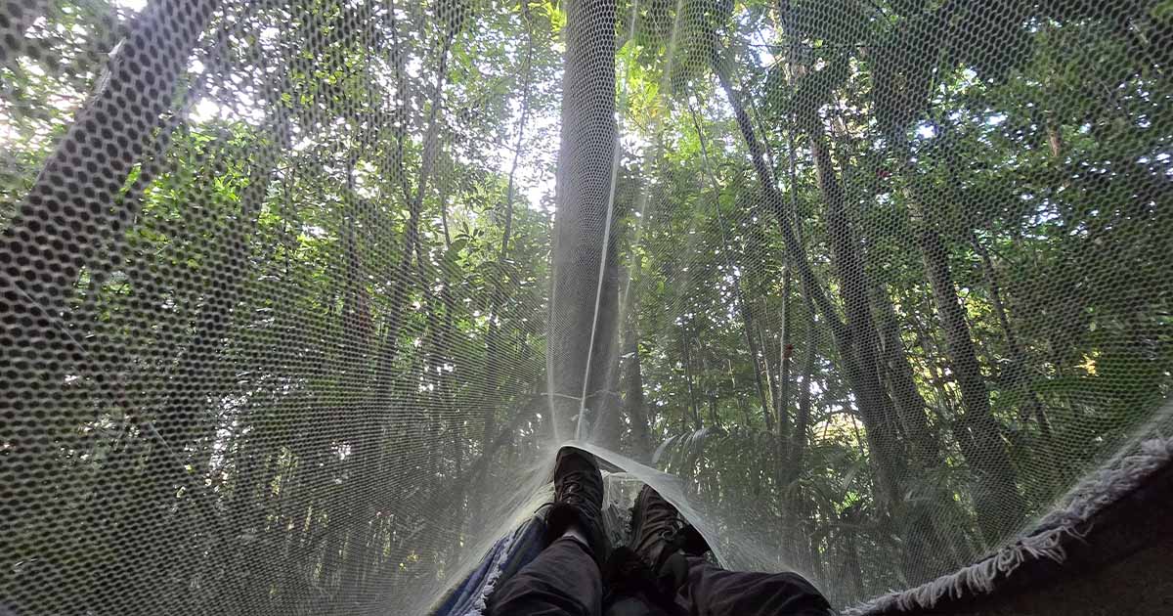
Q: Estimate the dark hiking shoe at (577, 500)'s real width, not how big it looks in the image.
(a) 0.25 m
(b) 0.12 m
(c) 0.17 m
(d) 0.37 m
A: b
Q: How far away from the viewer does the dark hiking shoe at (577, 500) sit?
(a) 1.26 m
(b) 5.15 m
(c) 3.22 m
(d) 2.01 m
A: a
